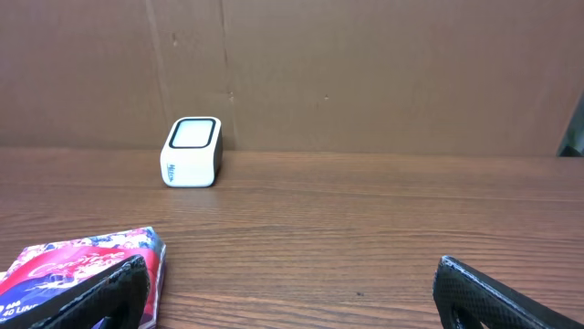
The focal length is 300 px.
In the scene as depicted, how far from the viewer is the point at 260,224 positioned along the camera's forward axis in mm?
411

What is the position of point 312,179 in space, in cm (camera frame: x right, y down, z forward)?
(4.1, 2.9, 52.5)

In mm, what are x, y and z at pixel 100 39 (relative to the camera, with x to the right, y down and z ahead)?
(-372, -243, 578)

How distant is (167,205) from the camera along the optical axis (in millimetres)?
459

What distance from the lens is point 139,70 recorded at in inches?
23.56

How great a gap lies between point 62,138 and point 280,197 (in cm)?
56.7

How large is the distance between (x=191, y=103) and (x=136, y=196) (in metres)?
0.229

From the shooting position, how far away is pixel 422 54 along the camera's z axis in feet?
1.772

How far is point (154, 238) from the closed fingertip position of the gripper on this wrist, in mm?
262

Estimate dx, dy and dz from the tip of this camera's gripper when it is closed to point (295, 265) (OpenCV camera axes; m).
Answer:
(0.007, 0.083, 0.245)

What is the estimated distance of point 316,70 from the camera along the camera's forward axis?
56.9cm

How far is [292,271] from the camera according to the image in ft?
1.088

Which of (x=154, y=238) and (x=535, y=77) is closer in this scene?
(x=154, y=238)

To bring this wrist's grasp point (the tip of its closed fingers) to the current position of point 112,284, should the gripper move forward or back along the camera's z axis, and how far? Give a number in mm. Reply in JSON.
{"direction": "back", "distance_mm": 19}

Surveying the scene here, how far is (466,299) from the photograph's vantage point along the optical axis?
7.8 centimetres

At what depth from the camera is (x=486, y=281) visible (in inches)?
2.89

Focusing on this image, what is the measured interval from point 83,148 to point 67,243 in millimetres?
464

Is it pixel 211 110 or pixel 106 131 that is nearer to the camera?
pixel 211 110

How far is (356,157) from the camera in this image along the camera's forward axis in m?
0.607

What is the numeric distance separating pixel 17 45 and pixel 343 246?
74.4 cm

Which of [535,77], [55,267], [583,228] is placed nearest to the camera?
[55,267]

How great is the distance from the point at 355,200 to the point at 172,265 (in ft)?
0.894

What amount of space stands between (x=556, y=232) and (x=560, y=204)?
0.291 feet

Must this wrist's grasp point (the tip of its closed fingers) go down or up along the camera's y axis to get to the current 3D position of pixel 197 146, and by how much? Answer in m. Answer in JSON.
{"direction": "up", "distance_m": 0.063}

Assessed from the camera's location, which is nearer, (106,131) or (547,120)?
(547,120)

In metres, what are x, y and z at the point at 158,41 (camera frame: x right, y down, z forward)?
(-0.254, -0.235, 0.570)

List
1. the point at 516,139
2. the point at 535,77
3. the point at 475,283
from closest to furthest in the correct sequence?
the point at 475,283, the point at 535,77, the point at 516,139
